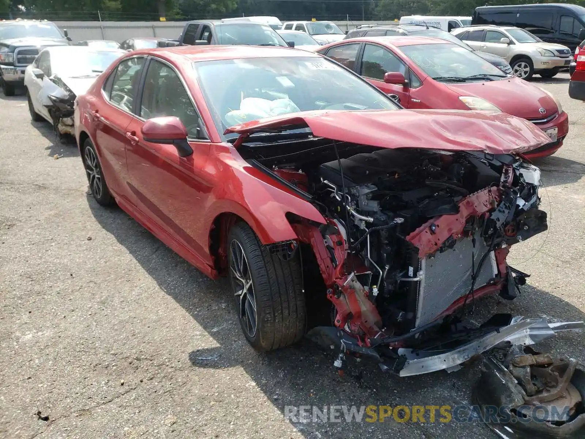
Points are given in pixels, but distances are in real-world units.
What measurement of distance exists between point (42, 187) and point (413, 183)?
16.4 ft

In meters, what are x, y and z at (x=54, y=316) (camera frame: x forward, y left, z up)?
(3.44, 1.69, -0.69)

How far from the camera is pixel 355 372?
280 centimetres

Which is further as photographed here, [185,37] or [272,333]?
[185,37]

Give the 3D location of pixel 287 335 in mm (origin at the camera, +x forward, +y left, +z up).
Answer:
(2801, 26, -668)

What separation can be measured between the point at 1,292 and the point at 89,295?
0.70 metres

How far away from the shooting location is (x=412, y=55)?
691cm

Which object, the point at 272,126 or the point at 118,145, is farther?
the point at 118,145

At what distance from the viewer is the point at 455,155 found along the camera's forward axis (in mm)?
3033

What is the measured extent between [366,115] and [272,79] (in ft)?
4.07

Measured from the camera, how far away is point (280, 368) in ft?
9.41

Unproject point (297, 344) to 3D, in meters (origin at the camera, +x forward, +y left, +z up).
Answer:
(3.08, -0.03, -0.79)

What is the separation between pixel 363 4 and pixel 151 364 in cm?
6134

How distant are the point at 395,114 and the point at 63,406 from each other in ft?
7.85

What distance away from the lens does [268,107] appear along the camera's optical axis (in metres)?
3.36

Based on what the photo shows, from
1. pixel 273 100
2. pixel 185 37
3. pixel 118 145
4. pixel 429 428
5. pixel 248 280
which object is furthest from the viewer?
pixel 185 37

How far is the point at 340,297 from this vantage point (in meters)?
2.49

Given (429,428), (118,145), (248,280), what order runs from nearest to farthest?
(429,428) < (248,280) < (118,145)

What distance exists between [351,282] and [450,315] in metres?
0.75

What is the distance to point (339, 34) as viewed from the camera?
1973 centimetres

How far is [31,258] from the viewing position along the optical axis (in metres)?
4.29

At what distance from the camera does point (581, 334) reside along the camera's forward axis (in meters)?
3.12
